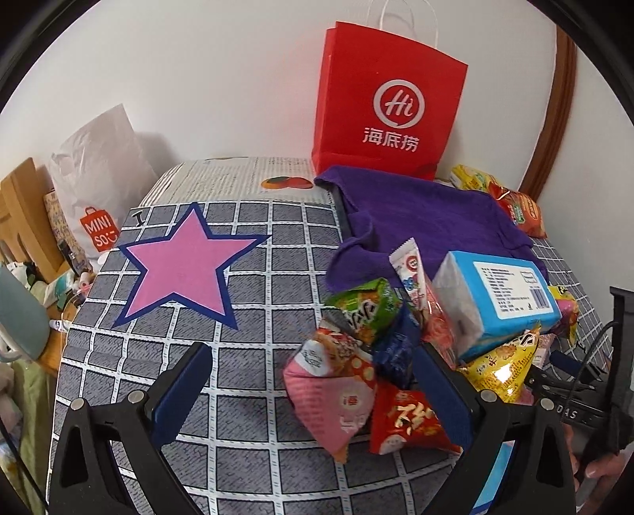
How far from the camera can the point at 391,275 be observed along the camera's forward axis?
222mm

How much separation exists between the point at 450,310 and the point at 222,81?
496 mm

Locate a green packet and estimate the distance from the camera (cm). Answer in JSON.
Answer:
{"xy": [365, 309], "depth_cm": 16.7}

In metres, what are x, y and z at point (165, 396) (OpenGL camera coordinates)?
(-0.050, -0.042, -0.065)

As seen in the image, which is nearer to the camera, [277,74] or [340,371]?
[340,371]

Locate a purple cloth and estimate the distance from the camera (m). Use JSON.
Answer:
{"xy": [420, 213], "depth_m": 0.342}

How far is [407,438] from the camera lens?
0.114m

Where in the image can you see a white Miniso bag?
[95, 174]

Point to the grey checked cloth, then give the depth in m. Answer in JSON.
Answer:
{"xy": [254, 253], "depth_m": 0.250}

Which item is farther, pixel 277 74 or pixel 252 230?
pixel 277 74

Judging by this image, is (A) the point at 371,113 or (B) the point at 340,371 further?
(A) the point at 371,113

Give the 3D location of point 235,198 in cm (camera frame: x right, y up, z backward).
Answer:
(-10.9, 10.9, -32.5)

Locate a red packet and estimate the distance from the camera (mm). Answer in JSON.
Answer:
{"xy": [408, 424], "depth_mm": 119}

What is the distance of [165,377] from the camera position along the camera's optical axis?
0.074 meters

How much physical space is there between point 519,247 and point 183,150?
655 mm

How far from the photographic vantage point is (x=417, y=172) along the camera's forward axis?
38.0 centimetres

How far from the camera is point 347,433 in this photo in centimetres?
11.6

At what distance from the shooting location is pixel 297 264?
24.6 centimetres

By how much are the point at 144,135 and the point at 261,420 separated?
539 mm

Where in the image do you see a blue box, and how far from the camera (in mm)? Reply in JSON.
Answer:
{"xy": [499, 292], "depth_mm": 170}

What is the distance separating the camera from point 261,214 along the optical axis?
0.955 feet

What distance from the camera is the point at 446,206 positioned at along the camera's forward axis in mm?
371

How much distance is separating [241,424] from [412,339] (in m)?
0.131
